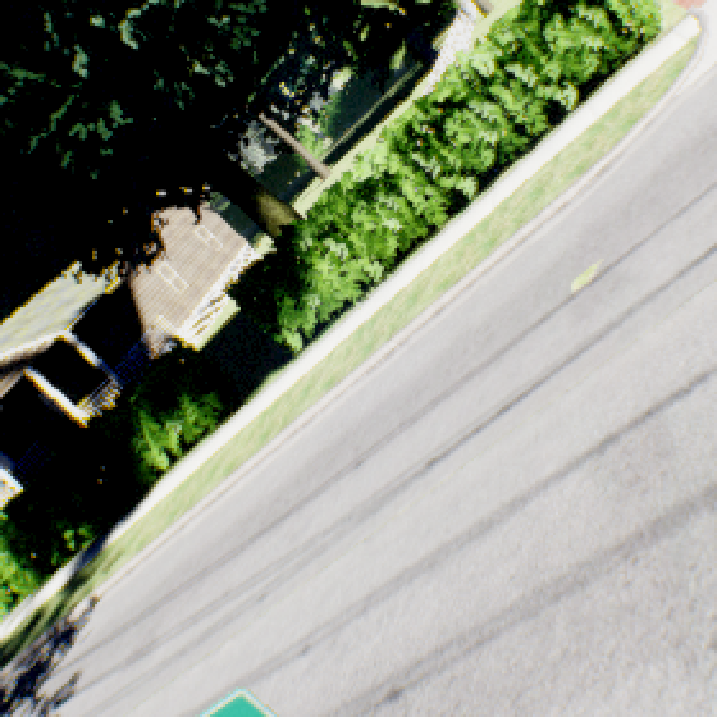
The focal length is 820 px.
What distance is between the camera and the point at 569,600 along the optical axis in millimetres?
5800

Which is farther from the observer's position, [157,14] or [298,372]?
[298,372]

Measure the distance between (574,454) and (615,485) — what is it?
2.29 ft

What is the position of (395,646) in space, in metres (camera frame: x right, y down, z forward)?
(0.28, 2.19, 7.09)

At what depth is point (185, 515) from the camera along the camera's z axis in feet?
49.9

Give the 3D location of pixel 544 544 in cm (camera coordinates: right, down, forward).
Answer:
(135, 128, 642)

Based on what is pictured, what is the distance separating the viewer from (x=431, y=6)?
44564 millimetres

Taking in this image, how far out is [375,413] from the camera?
11400 mm

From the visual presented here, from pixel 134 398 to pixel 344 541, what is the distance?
10.5 m

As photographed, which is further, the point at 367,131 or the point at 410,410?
the point at 367,131

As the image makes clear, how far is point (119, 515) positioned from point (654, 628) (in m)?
17.8

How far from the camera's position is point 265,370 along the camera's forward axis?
19802 millimetres

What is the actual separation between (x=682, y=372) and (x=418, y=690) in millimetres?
3027

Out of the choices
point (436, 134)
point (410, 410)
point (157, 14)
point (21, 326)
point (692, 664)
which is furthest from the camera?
point (21, 326)

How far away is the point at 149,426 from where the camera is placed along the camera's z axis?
1921 cm

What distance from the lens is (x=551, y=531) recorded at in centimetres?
645

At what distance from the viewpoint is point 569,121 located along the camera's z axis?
1366 cm

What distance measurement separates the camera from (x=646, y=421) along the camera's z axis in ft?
21.0

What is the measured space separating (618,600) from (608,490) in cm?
97

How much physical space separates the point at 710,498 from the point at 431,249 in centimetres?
1004

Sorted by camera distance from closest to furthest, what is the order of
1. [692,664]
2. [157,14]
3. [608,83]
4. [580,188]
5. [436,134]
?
1. [692,664]
2. [580,188]
3. [157,14]
4. [608,83]
5. [436,134]

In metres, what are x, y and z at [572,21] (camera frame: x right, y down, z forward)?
(3.70, -5.83, 13.40)

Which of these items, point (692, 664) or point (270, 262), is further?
point (270, 262)
